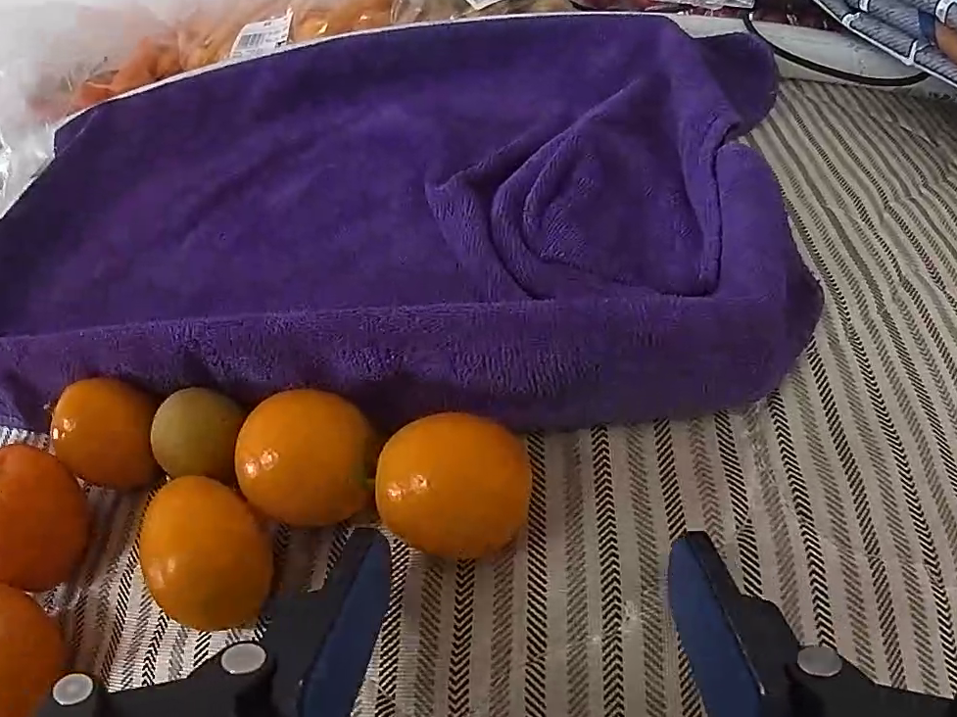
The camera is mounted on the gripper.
farther from viewpoint the smooth orange-yellow fruit seen at 453,481 vs the purple towel seen at 523,224 = The purple towel
the smooth orange-yellow fruit seen at 453,481_width = 3.2 centimetres
estimated 3D distance, the purple towel seen at 523,224 to the smooth orange-yellow fruit seen at 453,481 = 9.6 centimetres
